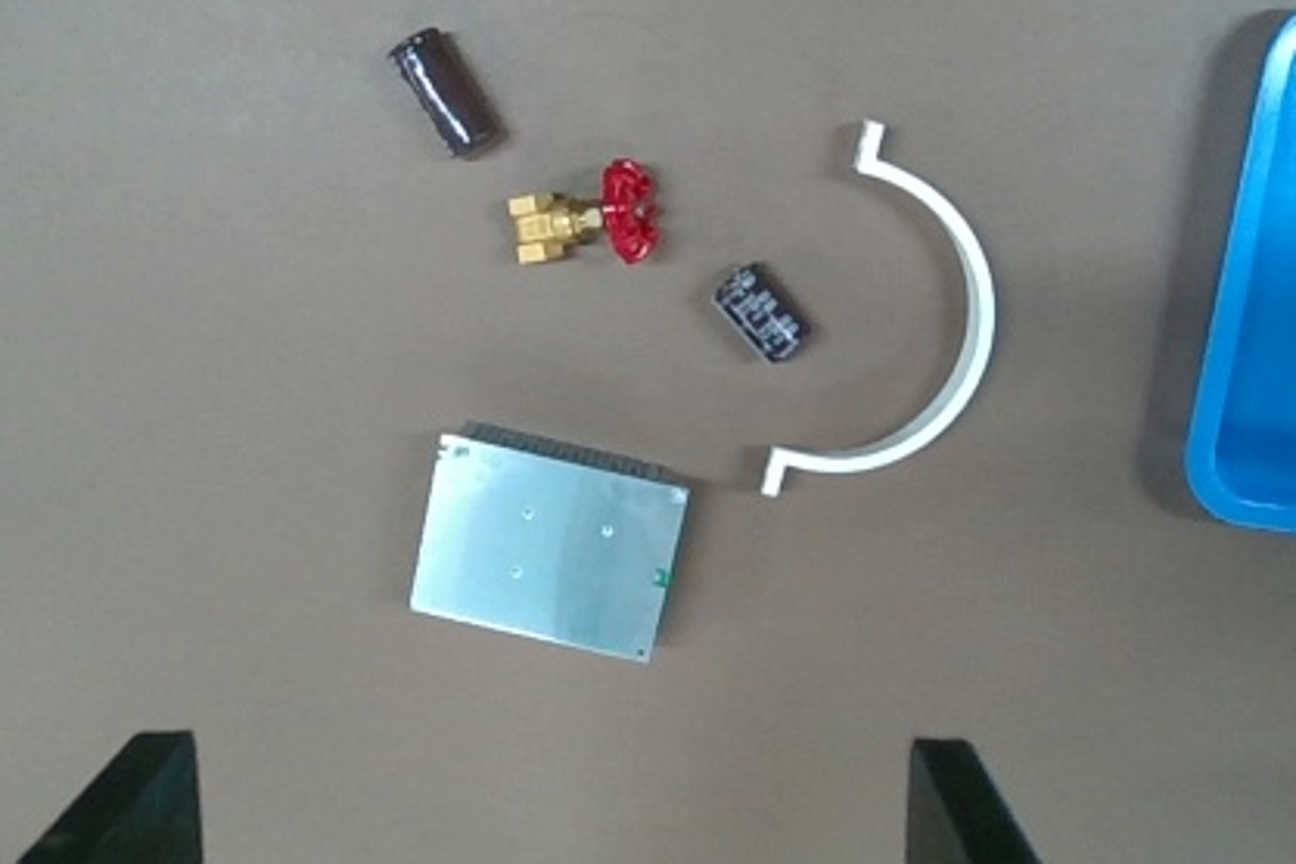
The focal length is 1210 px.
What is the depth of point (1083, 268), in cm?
62.1
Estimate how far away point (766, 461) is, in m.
0.65
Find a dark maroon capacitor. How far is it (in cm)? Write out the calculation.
Position in the image: (436, 73)
Edge pixels: (414, 38), (481, 150)
Apparent span = sqrt((481 - 414)**2 + (150 - 38)**2) = 131 px
True span ~ 6.4 cm
Distance = focal length * true span / apparent span = 1210 * 6.4 / 131 = 59.1 cm
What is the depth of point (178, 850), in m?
0.15
